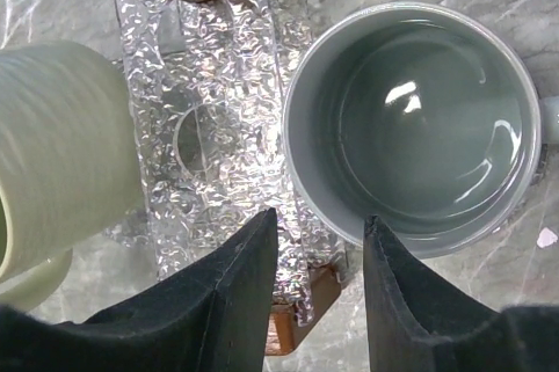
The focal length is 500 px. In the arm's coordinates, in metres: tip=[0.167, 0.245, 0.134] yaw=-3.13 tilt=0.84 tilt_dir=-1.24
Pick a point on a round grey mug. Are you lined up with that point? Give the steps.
Round grey mug: at (421, 122)
Spot straight below the gripper: (402, 178)
Offset right in the picture ≈ 0.008 m
Offset up in the picture ≈ 0.029 m
Picture right, in the arm's axes = (cos(yaw), sin(yaw)) = (cos(-3.13), sin(-3.13)) = (-1.000, -0.012)
Picture up, in the arm's axes = (-sin(yaw), cos(yaw)) = (0.012, -1.000)
Move = offset right × picture right + offset up × picture up = 0.008 × (-1.000, -0.012) + 0.029 × (0.012, -1.000) = (-0.008, -0.029) m
New position = tip + move = (0.167, 0.245) + (-0.008, -0.029) = (0.159, 0.216) m
Length of the move = √((-0.008)² + (-0.029)²) = 0.030 m
Lined up (within 0.02 m)? 0.030 ≥ 0.02, so no
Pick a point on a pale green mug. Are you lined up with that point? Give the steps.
Pale green mug: at (1, 180)
Spot straight below the gripper: (402, 178)
Offset right in the picture ≈ -0.121 m
Offset up in the picture ≈ 0.009 m
Picture right, in the arm's axes = (cos(yaw), sin(yaw)) = (cos(-3.13), sin(-3.13)) = (-1.000, -0.012)
Picture up, in the arm's axes = (-sin(yaw), cos(yaw)) = (0.012, -1.000)
Move = offset right × picture right + offset up × picture up = -0.121 × (-1.000, -0.012) + 0.009 × (0.012, -1.000) = (0.121, -0.008) m
New position = tip + move = (0.167, 0.245) + (0.121, -0.008) = (0.288, 0.237) m
Length of the move = √(0.121² + (-0.008)²) = 0.121 m
Lined up (within 0.02 m)? 0.121 ≥ 0.02, so no
